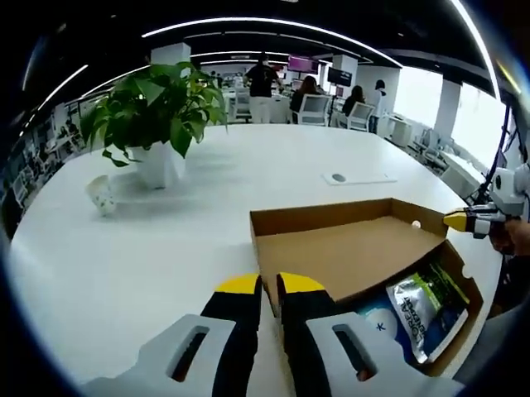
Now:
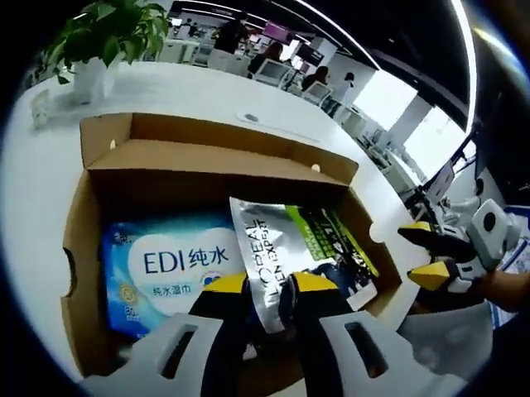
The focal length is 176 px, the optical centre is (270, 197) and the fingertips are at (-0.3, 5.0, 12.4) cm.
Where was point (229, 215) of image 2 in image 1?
[388, 300]
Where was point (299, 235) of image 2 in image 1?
[425, 296]
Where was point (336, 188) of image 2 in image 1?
[439, 246]
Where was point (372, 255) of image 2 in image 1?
[464, 289]
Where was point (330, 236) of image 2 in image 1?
[440, 286]
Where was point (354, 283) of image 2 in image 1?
[456, 314]
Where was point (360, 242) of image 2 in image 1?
[456, 281]
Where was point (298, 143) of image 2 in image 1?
[395, 201]
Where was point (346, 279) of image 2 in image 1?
[451, 314]
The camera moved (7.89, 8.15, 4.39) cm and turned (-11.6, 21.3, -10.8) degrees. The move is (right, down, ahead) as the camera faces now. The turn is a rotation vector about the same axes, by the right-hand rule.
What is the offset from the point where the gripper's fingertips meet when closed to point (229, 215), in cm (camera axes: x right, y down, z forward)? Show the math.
In image 1: (388, 300)
Lens distortion: too large to triangulate
Depth by eye: about 16.0 cm
Right of the camera = (x - centre x) * depth / focal length = (229 - 270) * 16.0 / 176 = -3.7 cm
Down from the camera = (y - centre y) * depth / focal length = (215 - 197) * 16.0 / 176 = 1.6 cm
From the fingertips = (right, down, depth) - fingertips = (-3.7, 1.6, 16.0) - (-0.3, 5.0, 12.4) = (-3.4, -3.4, 3.6) cm
Between the fingers? no
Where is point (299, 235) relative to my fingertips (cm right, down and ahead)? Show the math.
In image 1: (425, 296)
Lens distortion: too large to triangulate
Depth by eye: about 15.8 cm
Right of the camera = (x - centre x) * depth / focal length = (299 - 270) * 15.8 / 176 = 2.6 cm
Down from the camera = (y - centre y) * depth / focal length = (235 - 197) * 15.8 / 176 = 3.4 cm
From the fingertips = (right, down, depth) - fingertips = (2.6, 3.4, 15.8) - (-0.3, 5.0, 12.4) = (2.9, -1.6, 3.4) cm
Between the fingers? no
